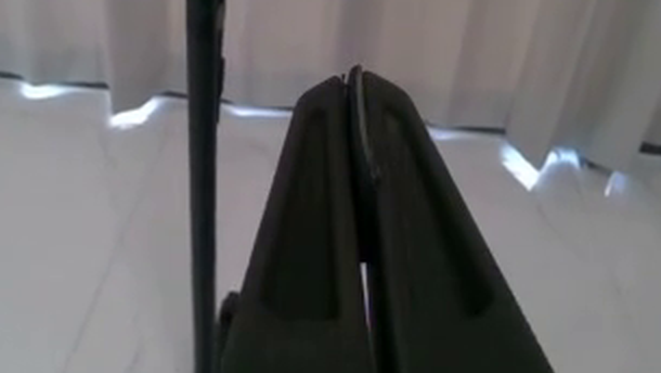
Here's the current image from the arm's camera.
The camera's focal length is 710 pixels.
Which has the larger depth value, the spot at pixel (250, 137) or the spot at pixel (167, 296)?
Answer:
The spot at pixel (250, 137)
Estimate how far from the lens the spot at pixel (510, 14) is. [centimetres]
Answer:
129 centimetres
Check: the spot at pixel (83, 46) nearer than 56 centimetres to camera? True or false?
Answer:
False
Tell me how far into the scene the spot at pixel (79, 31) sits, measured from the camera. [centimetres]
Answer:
133 centimetres
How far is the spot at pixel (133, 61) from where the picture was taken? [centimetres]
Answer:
132 centimetres
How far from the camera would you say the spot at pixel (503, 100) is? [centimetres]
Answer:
141 centimetres
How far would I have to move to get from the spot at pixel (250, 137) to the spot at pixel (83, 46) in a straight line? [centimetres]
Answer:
38 centimetres
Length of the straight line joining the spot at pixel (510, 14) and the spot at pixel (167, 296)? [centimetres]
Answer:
79 centimetres
